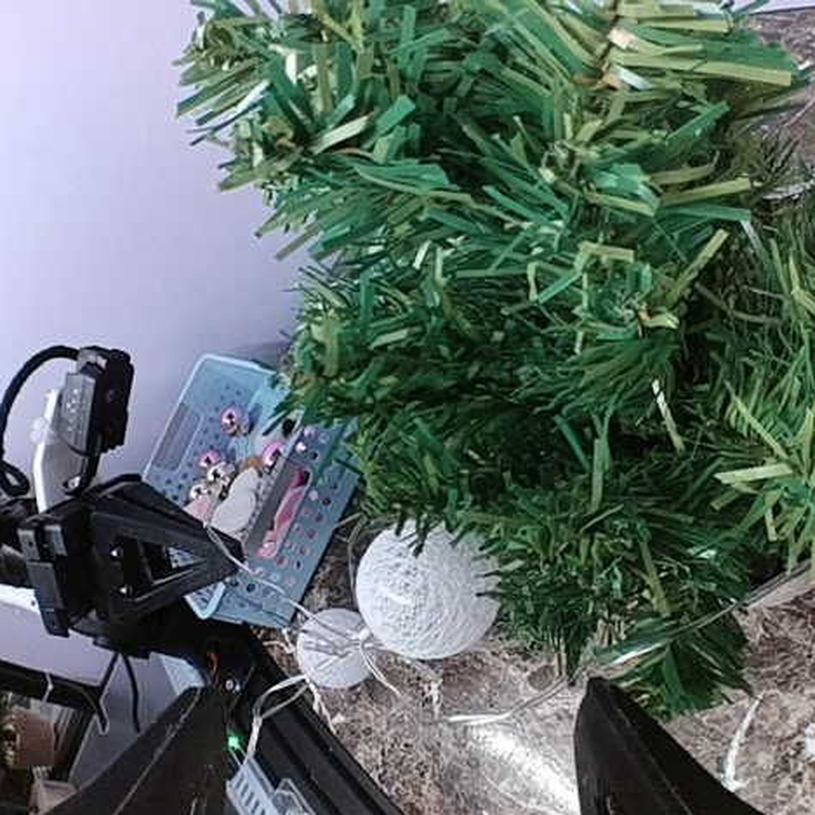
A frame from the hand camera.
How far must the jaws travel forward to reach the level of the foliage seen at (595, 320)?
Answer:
0.026 m from the fingertips.
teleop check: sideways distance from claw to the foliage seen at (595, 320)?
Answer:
Roughly 0.031 m to the right for the foliage seen at (595, 320).
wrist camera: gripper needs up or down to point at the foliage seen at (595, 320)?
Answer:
Shift up.
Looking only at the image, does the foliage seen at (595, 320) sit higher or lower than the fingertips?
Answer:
In the image, the foliage seen at (595, 320) appears higher than the fingertips.
